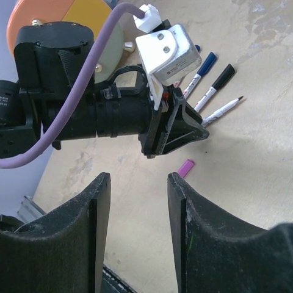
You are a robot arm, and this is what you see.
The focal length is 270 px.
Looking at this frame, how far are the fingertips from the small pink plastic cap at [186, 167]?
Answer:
9.6in.
